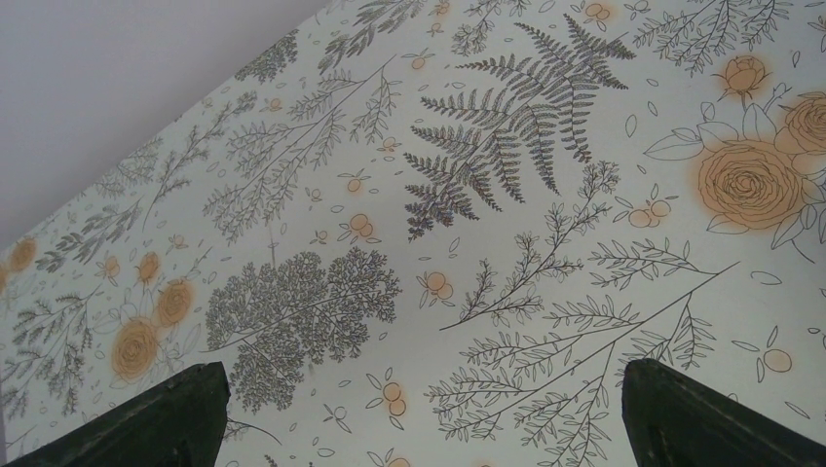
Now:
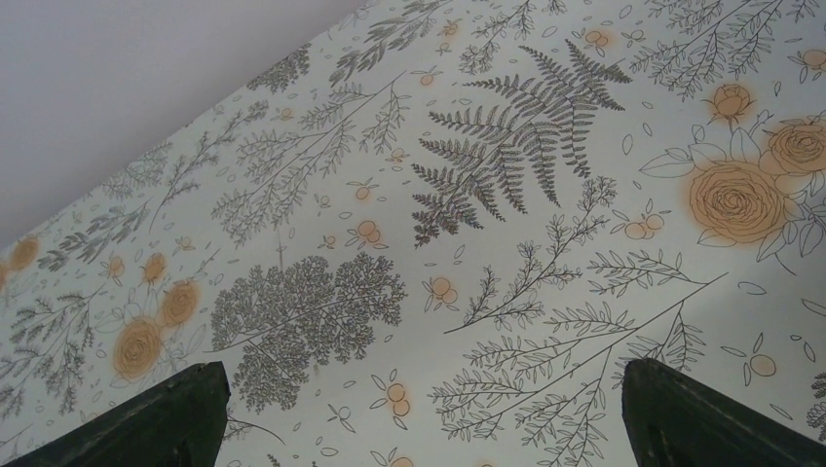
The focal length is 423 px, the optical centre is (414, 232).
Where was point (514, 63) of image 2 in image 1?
[510, 42]
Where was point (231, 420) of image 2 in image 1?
[229, 421]
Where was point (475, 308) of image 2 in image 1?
[472, 304]
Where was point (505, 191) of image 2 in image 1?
[501, 179]
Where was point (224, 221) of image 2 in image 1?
[216, 218]
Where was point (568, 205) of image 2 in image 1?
[568, 193]
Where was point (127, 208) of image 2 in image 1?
[120, 207]
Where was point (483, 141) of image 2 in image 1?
[478, 127]
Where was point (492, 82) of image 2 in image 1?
[486, 63]
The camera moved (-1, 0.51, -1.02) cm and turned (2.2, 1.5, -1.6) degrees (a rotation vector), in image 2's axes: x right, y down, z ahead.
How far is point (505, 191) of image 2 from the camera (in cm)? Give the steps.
Match in image 1: (501, 179)
Lens distortion: small
With the camera's turn undone = (501, 179) rotated by (-2.2, -1.5, 1.6) degrees = (490, 198)
Shift in x = 490 - 505 = -15 px
Pixels from centre = 490 - 414 = 76 px
Depth = (focal length * move right - pixels from centre * move ahead) / shift = (423 * (-1) - 76 * (-1.02)) / (-15) = (-423 - (-77.52)) / (-15) = -345.48 / (-15) = 23.0 cm
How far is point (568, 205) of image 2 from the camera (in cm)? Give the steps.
Match in image 1: (568, 193)
Lens distortion: small
With the camera's turn undone = (568, 193) rotated by (-2.2, -1.5, 1.6) degrees = (556, 214)
Shift in x = 556 - 568 = -12 px
Pixels from centre = 556 - 414 = 142 px
Depth = (focal length * move right - pixels from centre * move ahead) / shift = (423 * (-1) - 142 * (-1.02)) / (-12) = (-423 - (-144.84)) / (-12) = -278.16 / (-12) = 23.2 cm
